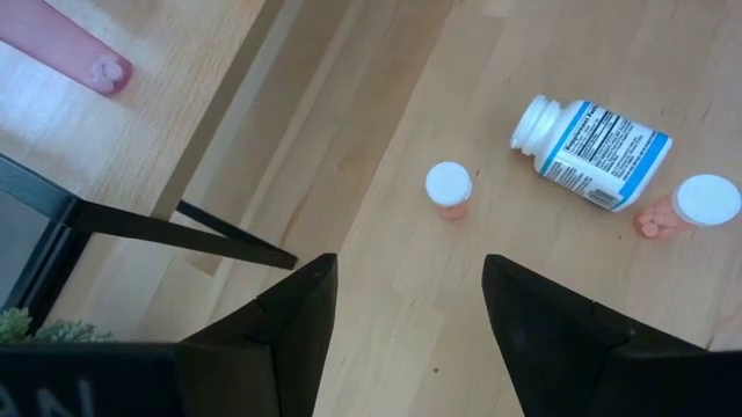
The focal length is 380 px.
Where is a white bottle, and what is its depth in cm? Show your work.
Position in the image: (598, 152)
Endpoints: (522, 115), (649, 178)
Apparent span = √((649 - 522)² + (178 - 115)²) = 142 px
Real span ≈ 8.2 cm
Distance from the camera = focal length × real span / apparent span = 380 × 8.2 / 142 = 21.9 cm
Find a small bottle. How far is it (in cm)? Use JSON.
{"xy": [704, 202], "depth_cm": 18.7}
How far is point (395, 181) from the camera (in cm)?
29.5
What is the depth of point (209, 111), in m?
0.173
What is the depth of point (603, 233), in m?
0.250
